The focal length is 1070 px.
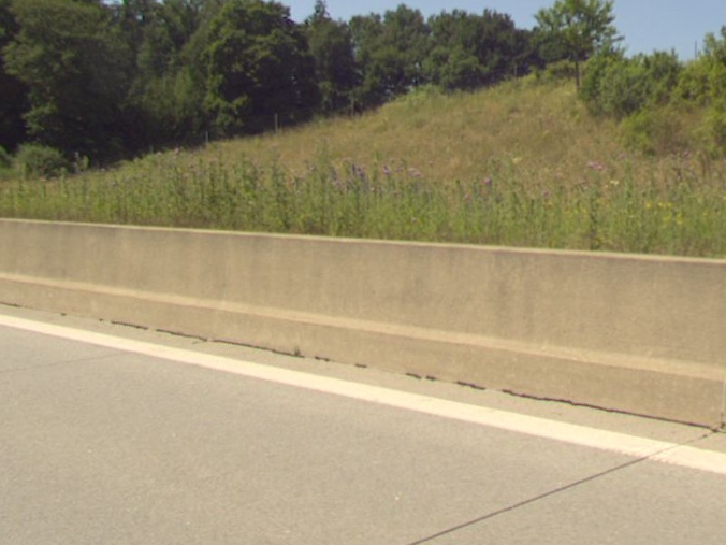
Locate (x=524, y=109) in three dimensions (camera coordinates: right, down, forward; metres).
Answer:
(7.74, -7.53, 50.12)

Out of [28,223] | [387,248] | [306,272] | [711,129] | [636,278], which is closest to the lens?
[636,278]

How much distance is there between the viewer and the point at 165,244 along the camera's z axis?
1046cm

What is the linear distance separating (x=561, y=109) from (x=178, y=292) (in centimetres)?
4021

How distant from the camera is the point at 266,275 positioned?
921 cm

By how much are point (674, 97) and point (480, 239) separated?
36481 millimetres

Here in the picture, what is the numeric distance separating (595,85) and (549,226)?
38.5 meters

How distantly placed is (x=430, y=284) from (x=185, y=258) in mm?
3260

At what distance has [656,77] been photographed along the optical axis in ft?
141

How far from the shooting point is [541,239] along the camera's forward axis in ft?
24.8

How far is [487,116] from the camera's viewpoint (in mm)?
51553

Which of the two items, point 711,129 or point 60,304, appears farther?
point 711,129

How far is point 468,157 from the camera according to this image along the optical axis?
47099 millimetres

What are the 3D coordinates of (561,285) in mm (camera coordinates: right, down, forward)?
(1283, 80, 6840)

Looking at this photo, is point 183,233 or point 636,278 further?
point 183,233

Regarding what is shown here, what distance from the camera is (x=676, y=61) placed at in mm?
42945

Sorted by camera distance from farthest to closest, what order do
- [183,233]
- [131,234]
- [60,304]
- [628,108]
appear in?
[628,108]
[60,304]
[131,234]
[183,233]

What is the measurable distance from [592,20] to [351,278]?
137ft

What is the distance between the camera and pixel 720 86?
41109mm

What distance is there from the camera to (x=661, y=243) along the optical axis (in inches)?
286

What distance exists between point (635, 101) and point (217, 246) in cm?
3538

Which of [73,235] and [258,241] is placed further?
[73,235]

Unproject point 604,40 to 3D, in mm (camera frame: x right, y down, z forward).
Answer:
(10952, -10188, 47007)
